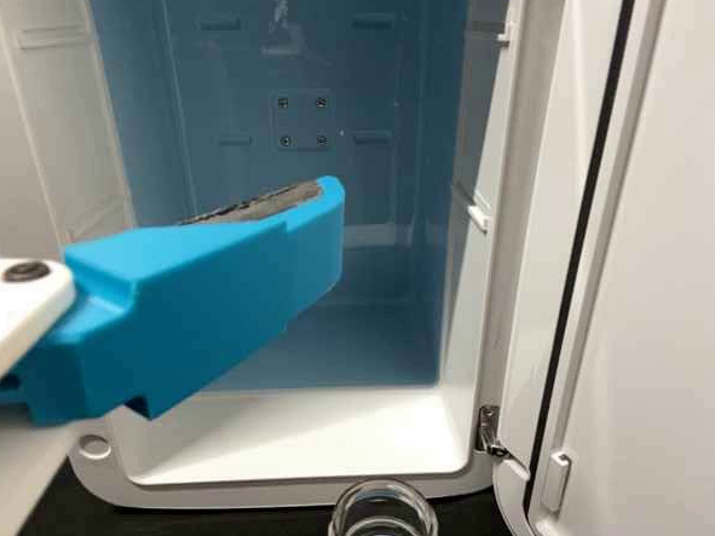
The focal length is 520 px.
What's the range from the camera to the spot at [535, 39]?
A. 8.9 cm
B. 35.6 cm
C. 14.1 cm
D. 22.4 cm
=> D. 22.4 cm
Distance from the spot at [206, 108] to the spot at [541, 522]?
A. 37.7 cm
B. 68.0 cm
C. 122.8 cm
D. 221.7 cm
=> A. 37.7 cm
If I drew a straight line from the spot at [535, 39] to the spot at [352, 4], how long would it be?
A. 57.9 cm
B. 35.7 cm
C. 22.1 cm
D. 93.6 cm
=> C. 22.1 cm
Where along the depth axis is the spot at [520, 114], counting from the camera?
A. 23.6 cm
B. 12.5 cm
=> A. 23.6 cm
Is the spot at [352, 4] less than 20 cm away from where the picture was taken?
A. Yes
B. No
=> B. No
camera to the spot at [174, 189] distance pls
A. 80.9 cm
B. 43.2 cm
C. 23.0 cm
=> B. 43.2 cm
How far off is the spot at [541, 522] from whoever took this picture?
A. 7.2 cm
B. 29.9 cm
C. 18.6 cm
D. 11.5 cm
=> B. 29.9 cm
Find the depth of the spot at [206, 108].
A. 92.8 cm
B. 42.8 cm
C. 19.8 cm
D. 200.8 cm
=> B. 42.8 cm
